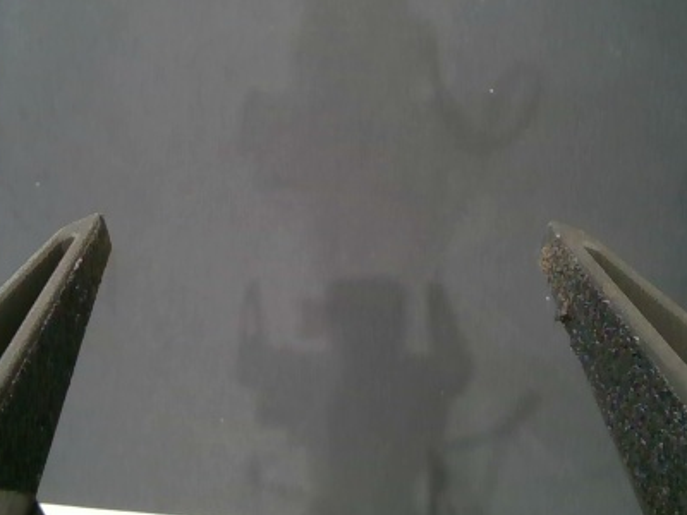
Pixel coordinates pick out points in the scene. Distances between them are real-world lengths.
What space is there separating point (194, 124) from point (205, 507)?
0.769 ft

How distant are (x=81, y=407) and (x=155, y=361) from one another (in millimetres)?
58

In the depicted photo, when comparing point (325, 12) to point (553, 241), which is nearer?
point (553, 241)

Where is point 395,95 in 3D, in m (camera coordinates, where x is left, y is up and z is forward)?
(-0.030, 0.095, 0.331)

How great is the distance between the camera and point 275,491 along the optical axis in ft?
1.084

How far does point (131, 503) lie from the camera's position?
0.333m

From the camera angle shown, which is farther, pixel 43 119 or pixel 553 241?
pixel 43 119

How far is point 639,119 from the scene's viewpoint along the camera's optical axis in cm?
32.6

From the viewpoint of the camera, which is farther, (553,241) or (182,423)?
(182,423)

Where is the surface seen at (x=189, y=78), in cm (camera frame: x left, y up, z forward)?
(9.6, 11.1, 33.5)

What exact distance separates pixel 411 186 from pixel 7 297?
0.872 feet

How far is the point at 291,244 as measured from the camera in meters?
0.333

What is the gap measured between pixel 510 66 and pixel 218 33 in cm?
17.4

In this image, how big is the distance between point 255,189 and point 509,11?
17.9cm

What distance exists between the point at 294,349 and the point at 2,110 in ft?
0.803

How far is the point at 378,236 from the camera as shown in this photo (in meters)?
0.331

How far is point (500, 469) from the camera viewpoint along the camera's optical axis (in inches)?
12.86

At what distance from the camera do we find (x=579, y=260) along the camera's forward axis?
4.47 inches

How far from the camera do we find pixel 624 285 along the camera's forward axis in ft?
0.361

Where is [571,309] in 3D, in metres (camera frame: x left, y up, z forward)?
(-0.045, -0.010, 0.118)

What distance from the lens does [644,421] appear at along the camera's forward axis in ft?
0.306
